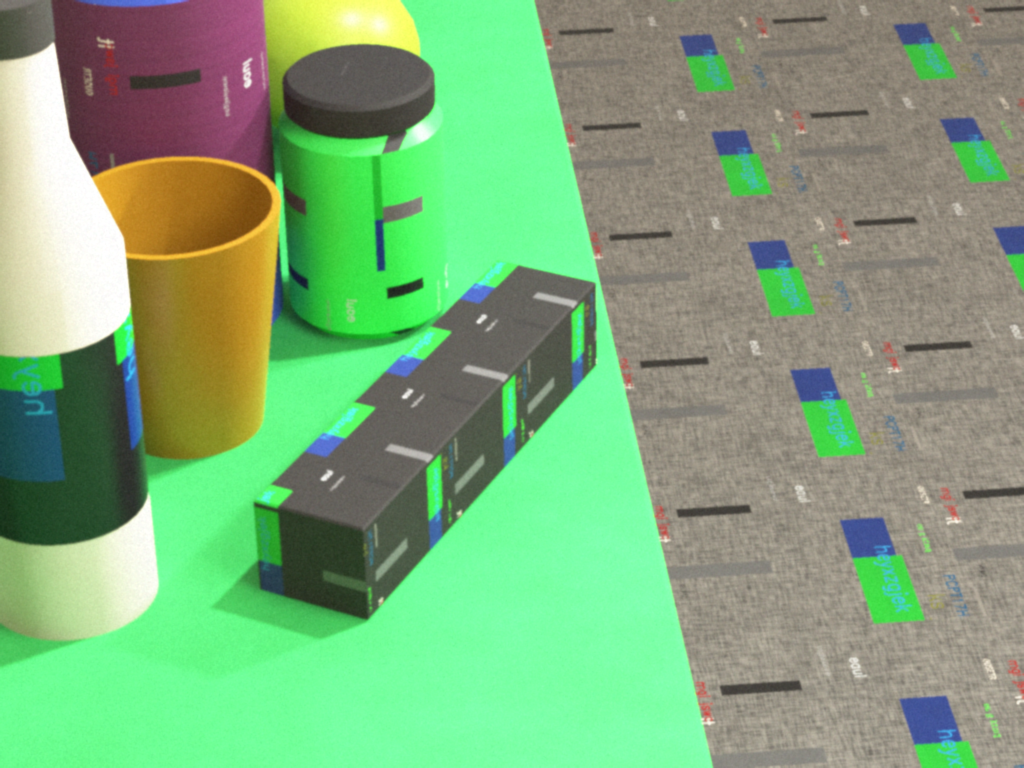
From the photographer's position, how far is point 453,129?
1.33m

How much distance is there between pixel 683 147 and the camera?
3166mm

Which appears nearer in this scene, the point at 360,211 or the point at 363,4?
the point at 360,211

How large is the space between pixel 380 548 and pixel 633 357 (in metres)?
1.80

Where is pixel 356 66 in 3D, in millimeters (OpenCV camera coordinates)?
(-62, -127, 1138)

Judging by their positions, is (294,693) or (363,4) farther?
(363,4)

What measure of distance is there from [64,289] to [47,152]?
45 millimetres

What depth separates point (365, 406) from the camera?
1.05 meters

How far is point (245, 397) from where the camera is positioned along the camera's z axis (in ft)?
3.56

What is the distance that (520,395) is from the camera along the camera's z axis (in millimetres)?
1078

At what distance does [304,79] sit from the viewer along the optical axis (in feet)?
3.70

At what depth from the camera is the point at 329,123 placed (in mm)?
1112

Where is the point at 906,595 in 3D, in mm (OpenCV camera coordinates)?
(337, 180, 2436)

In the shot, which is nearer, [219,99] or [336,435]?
[336,435]

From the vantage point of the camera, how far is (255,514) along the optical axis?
1.00 metres

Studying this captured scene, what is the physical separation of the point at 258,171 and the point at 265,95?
0.03 meters

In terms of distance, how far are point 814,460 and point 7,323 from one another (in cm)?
175.1
